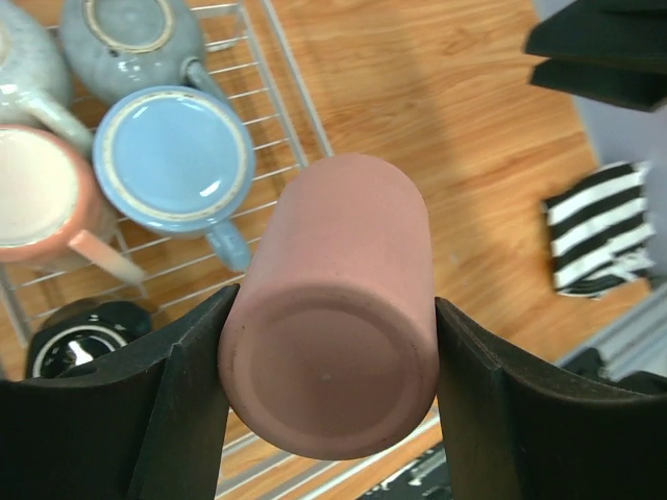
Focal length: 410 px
Which sits closer to the camera, point 315,429 or point 428,120, in this frame? -> It looks like point 315,429 is nearer.
What distance separates point 495,370 from the camera? [cm] Round it. -> That's 8 cm.
So how far away from us is point 56,191 in this picture? [cm] Round it. -> 24 cm from the camera.
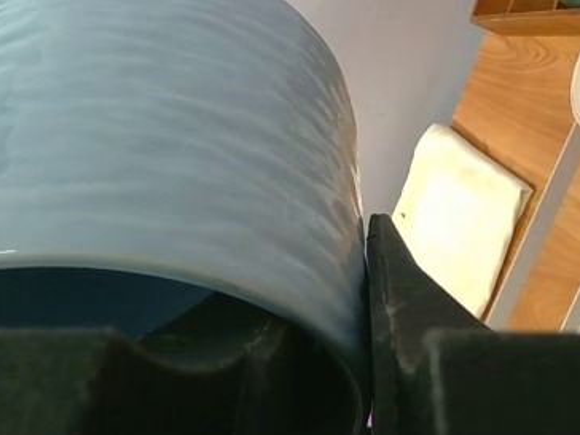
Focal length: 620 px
Which sits closer to the camera, point 48,83 or point 223,352, in this frame? -> It looks like point 223,352 is nearer.
What distance separates point 566,215 from the camera? [cm] Round it. -> That's 50 cm.
So how far away from us is point 171,169 in this picture? [cm] Round it. -> 9 cm from the camera.
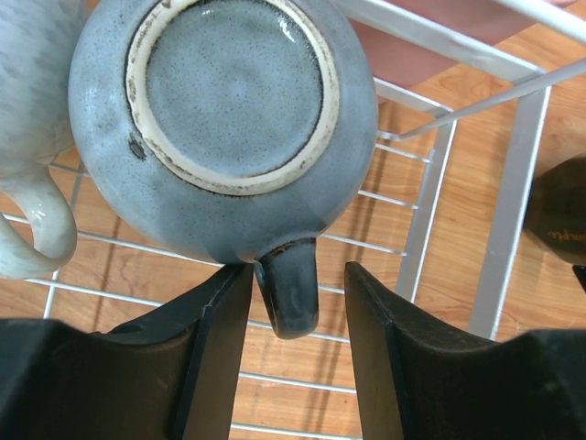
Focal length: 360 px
What distance separates point 468,188 from the camera? [cm] Round it. -> That's 25 cm.
So how far away from us is point 147,248 in this picture? [cm] Round it. -> 21 cm from the camera.
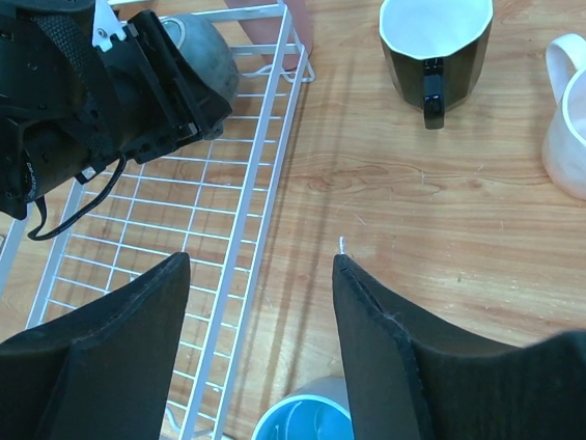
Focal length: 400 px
What distance separates point 342,209 from the camera? [cm] Round it. -> That's 41 cm.
So how far away from us is point 101,25 in this picture? [cm] Round it. -> 27 cm from the camera.
